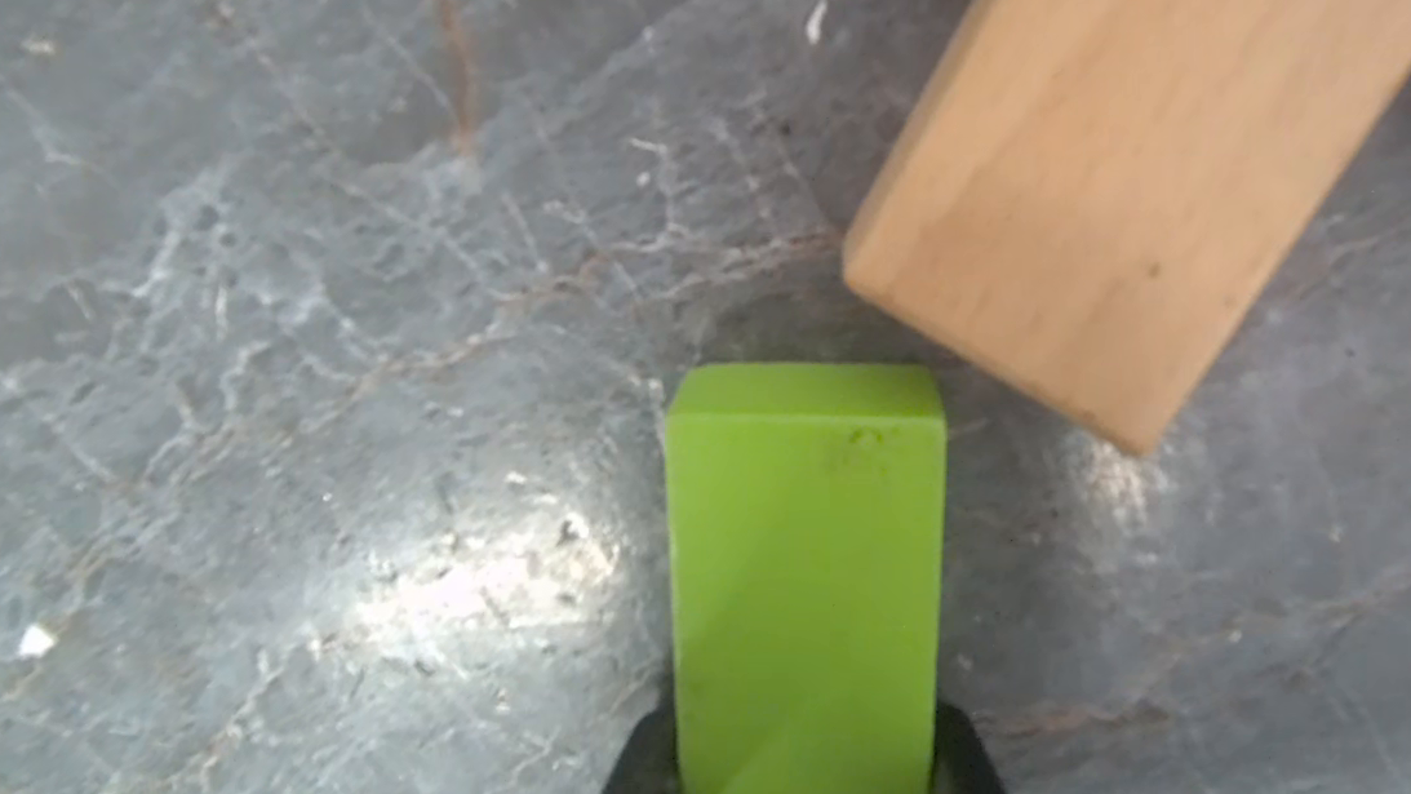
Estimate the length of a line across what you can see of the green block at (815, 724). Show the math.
Real size ≈ 2.4 cm
Endpoints: (678, 724), (932, 724)
Size in pixels = 932 − 678 = 254 px
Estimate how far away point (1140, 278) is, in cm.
7.0
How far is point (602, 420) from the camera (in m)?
0.089
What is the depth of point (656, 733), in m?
0.087
